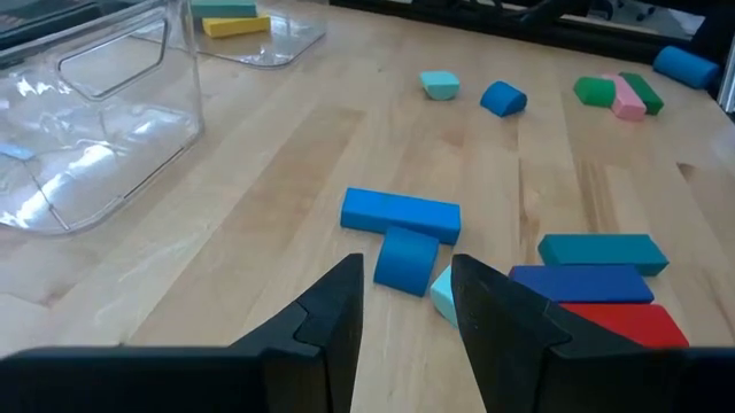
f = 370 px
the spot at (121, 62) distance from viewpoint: 20.3 centimetres
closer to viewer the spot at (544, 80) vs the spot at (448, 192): the spot at (448, 192)
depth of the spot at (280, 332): 6.4 centimetres
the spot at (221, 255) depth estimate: 21.7 centimetres
